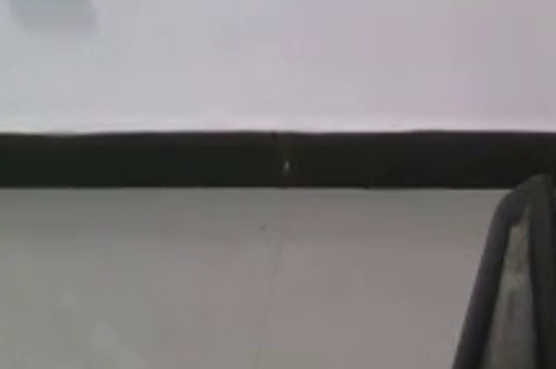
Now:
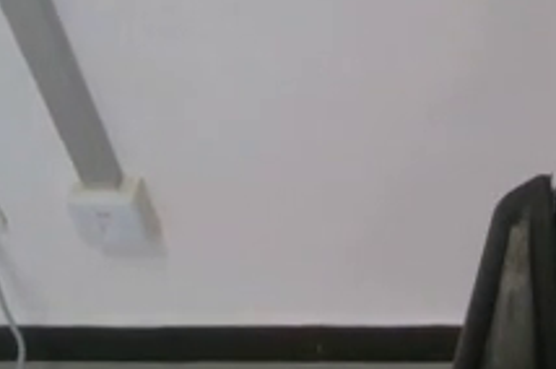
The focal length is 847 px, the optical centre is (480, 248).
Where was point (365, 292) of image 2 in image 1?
[341, 79]
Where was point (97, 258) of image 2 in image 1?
[7, 27]
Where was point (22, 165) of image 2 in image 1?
out of view
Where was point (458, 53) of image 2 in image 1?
out of view
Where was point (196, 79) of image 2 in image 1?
out of view
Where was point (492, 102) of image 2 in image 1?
out of view
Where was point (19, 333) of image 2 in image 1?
out of view
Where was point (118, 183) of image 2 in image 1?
out of view
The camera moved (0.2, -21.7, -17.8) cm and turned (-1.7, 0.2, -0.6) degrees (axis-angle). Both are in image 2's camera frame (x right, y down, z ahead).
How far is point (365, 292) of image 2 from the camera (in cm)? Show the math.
Match in image 1: (341, 79)
Lens distortion: small
Without the rotation = (341, 79) rotated by (1.7, -0.2, 0.6) degrees = (339, 51)
Disparity in y = 51 - 292 = -241 px
Pixels from centre = 51 - 248 = -197 px
Depth = (focal length · move down - pixels from centre · move ahead) / disparity = (847 · (-21.7) - (-197) · (-17.8)) / (-241) = (-18379.9 - 3506.6) / (-241) = -21886.5 / (-241) = 90.8 cm
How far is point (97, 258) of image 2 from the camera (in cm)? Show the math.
Match in image 1: (7, 27)
Lens distortion: small
Without the rotation = (7, 27) rotated by (1.7, -0.2, 0.6) degrees = (2, -6)
Disparity in y = -6 - 258 = -264 px
Pixels from centre = -6 - 248 = -254 px
Depth = (focal length · move down - pixels from centre · move ahead) / disparity = (847 · (-21.7) - (-254) · (-17.8)) / (-264) = (-18379.9 - 4521.2) / (-264) = -22901.1 / (-264) = 86.7 cm
